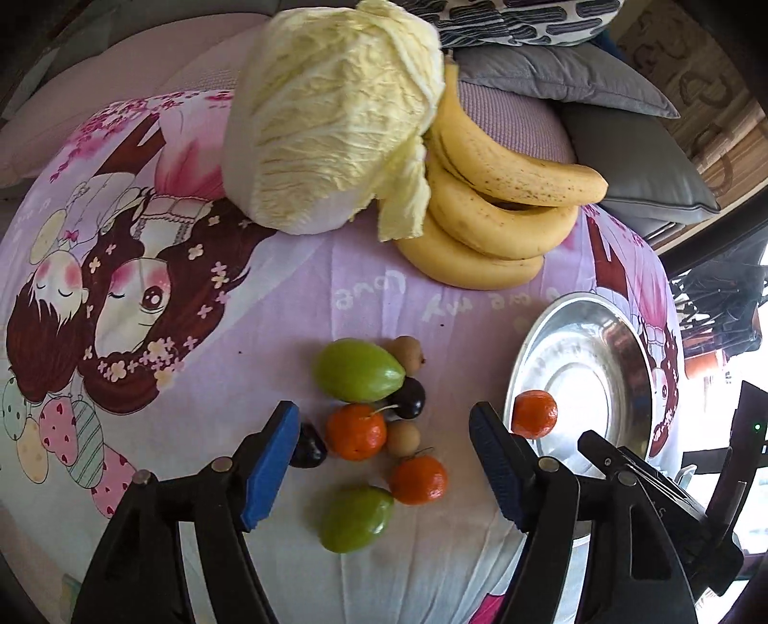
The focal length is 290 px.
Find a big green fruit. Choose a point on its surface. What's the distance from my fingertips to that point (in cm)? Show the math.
Where the fingertips would meet: at (382, 406), depth ≈ 13.1 cm
Big green fruit: at (355, 371), depth ≈ 16.8 cm
Ahead = object depth - fingertip depth = 16.8 - 13.1 = 3.7 cm
Right of the fingertips ≈ -1.5 cm
Down from the fingertips ≈ -1.1 cm
Total distance = √(ahead² + right² + down²) = √(3.7² + (-1.5)² + (-1.1)²) = 4.1 cm
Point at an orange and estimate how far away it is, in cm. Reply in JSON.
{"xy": [534, 412], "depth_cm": 18.8}
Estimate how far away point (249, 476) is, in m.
0.07
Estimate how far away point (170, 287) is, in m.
0.18
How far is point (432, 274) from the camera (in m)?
0.22
